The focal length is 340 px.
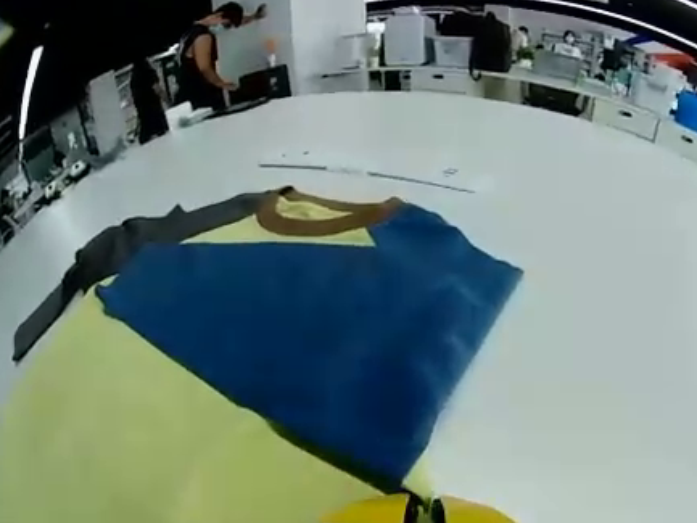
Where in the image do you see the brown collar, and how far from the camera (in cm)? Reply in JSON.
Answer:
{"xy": [325, 213], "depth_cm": 29.1}

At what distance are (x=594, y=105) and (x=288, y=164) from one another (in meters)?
2.000

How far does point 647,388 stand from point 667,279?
0.406 feet

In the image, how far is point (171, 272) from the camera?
0.263 meters

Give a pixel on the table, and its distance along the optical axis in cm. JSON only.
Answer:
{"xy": [647, 367], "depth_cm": 12.5}

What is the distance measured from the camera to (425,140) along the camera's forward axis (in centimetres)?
45.6

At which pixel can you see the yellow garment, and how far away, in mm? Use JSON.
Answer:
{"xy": [134, 432], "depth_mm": 147}

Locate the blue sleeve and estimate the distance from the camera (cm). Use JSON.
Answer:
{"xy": [309, 329], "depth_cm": 18.2}

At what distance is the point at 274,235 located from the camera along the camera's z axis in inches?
10.90

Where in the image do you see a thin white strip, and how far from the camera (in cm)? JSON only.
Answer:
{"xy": [374, 172], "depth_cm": 36.6}

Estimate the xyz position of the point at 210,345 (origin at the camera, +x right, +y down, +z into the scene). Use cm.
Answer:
(-8.4, 4.5, 18.7)

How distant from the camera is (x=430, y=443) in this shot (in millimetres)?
122

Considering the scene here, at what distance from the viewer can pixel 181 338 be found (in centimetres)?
19.7

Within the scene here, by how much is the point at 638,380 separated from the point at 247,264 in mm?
263

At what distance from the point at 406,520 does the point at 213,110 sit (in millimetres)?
1433

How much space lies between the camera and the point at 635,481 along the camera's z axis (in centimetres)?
8.1

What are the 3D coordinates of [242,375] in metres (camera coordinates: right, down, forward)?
(-0.057, 0.056, 0.165)

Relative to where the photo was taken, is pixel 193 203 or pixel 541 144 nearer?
pixel 193 203

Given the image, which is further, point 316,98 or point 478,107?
point 316,98

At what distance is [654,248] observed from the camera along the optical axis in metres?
0.211

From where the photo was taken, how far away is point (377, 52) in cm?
220.2

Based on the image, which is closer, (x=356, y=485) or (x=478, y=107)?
(x=356, y=485)
